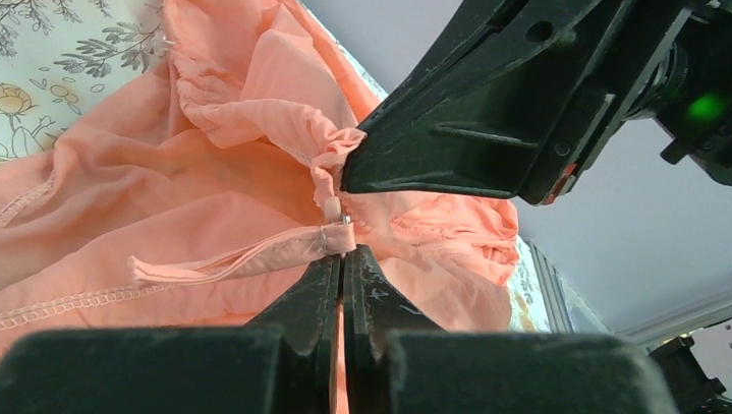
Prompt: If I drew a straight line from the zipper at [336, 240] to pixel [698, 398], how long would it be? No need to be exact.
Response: My estimate is 48 centimetres.

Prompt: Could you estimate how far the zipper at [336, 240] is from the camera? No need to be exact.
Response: Looks like 12 centimetres.

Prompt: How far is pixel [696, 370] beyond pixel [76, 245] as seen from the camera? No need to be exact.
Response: 25 centimetres.

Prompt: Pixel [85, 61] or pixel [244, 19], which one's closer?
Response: Pixel [85, 61], I think.

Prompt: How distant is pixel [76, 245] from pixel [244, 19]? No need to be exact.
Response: Close to 19 centimetres.

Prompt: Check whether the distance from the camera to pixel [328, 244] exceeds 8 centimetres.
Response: Yes.

